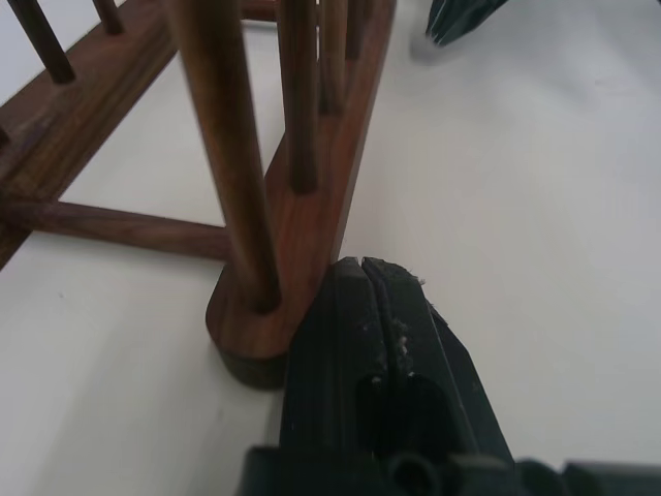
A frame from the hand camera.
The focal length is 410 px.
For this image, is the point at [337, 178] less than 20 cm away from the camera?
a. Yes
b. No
a

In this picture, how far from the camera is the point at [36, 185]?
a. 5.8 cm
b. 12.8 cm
b

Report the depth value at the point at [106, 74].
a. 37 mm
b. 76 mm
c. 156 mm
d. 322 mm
c

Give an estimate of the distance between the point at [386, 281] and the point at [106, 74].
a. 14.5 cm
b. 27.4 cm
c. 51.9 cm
a

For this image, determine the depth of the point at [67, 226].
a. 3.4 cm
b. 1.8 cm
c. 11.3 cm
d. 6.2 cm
c

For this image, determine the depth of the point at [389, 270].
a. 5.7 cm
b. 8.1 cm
b

